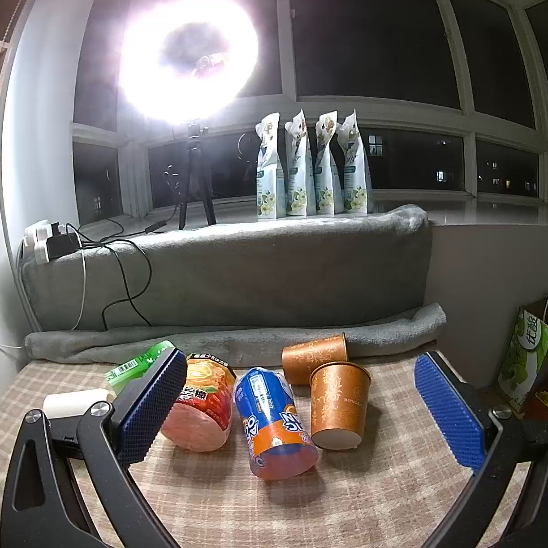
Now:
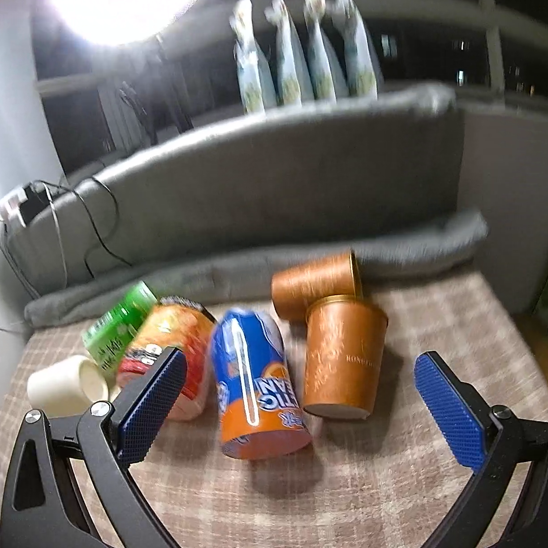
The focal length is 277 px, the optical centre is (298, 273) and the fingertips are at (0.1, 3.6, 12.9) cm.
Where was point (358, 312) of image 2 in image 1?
[351, 371]
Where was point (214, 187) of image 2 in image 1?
[238, 273]
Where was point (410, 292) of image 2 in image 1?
[385, 365]
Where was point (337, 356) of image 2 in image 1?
[338, 398]
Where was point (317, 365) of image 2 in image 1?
[323, 405]
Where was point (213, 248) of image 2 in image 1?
[228, 323]
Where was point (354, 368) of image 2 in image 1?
[350, 406]
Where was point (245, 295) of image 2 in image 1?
[255, 364]
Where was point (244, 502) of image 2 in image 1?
[262, 512]
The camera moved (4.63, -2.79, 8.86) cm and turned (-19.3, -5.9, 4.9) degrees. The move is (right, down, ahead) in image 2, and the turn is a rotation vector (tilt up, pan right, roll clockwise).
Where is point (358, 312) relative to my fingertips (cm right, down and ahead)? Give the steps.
Same point in image 1: (351, 371)
Lens distortion: too large to triangulate
Estimated depth ≈ 20.8 cm
Right of the camera = (x − centre x) × depth ÷ focal length = (358 − 298) × 20.8 ÷ 277 = 4.5 cm
Down from the camera = (y − centre y) × depth ÷ focal length = (312 − 273) × 20.8 ÷ 277 = 2.9 cm
Offset = (right, down, depth) − fingertips = (4.5, 2.9, 20.8) − (0.1, 3.6, 12.9) = (4.4, -0.7, 7.9) cm
Would closing now pinch that exact spot? no
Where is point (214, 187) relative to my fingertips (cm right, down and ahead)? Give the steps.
Same point in image 1: (238, 273)
Lens distortion: too large to triangulate
Estimated depth ≈ 30.8 cm
Right of the camera ≈ -9.9 cm
Down from the camera ≈ -10.2 cm
Offset = (right, down, depth) − fingertips = (-9.9, -10.2, 30.8) − (0.1, 3.6, 12.9) = (-10.0, -13.8, 17.9) cm
Would closing now pinch that exact spot? no
